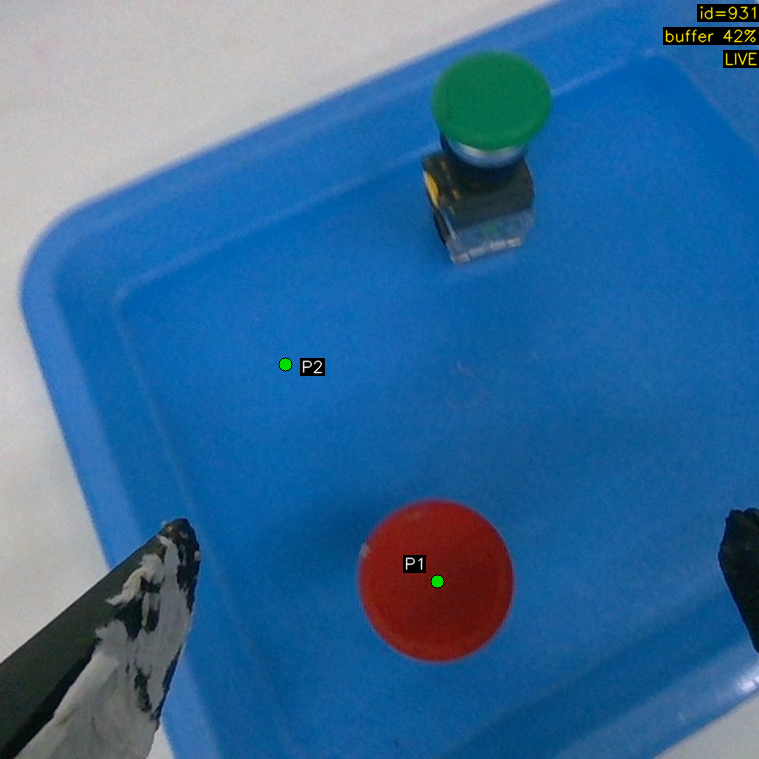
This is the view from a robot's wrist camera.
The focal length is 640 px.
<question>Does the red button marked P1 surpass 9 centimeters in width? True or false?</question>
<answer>False.</answer>
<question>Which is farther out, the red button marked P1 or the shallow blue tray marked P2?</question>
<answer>The shallow blue tray.</answer>
